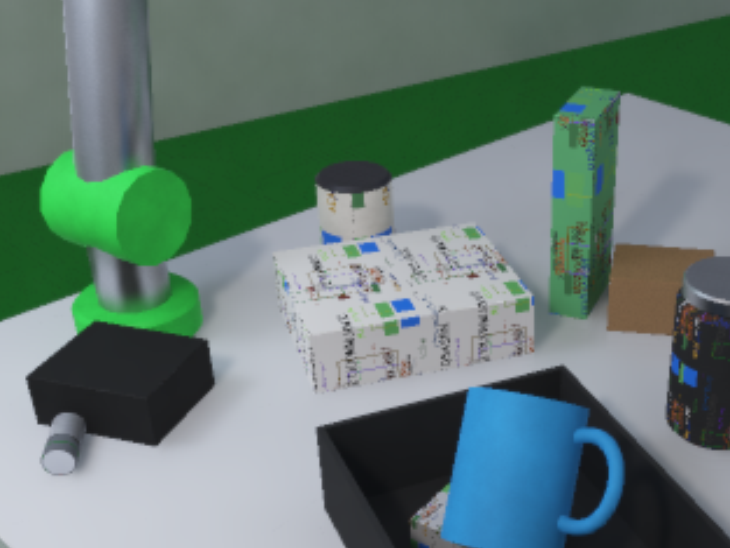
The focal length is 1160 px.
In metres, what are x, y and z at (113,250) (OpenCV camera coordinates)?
(-0.212, -0.018, 1.035)

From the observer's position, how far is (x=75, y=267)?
284.7 cm

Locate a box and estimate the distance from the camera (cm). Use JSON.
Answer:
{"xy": [124, 381], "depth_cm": 95.8}

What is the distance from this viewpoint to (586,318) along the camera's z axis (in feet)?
3.59

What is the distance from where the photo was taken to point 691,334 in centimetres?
86.3

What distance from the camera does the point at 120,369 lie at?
3.197 ft

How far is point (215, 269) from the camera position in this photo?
123.1cm

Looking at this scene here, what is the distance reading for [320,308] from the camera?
1.02 m

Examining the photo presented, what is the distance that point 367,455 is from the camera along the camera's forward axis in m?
0.85

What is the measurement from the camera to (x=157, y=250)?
1056 millimetres
